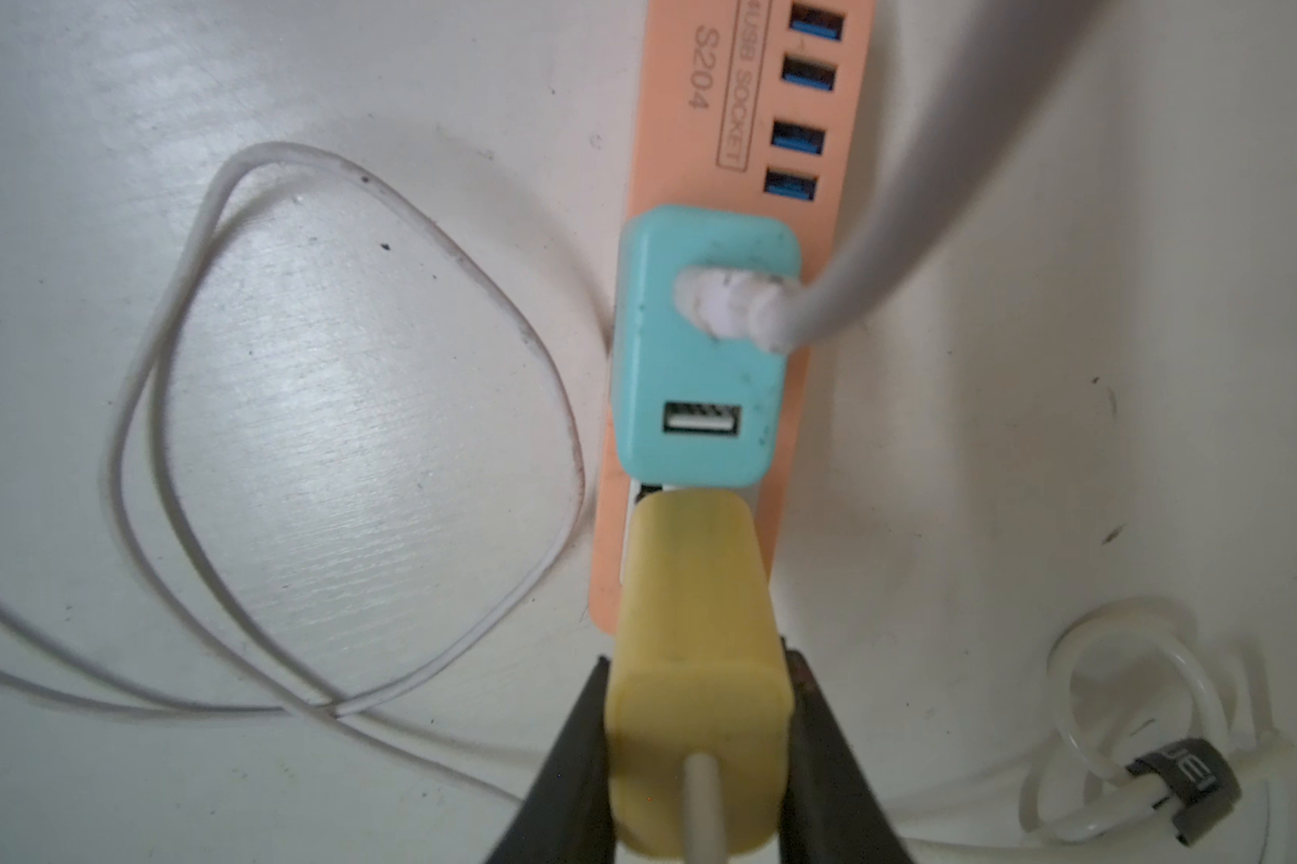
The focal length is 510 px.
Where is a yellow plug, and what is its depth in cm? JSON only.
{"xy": [700, 693], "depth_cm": 6.9}
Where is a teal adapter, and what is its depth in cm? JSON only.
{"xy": [694, 388], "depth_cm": 9.3}
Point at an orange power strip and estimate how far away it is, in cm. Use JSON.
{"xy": [761, 17], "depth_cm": 10.5}
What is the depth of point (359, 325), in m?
0.136
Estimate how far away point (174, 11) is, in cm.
11.4
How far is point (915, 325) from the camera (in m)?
0.165
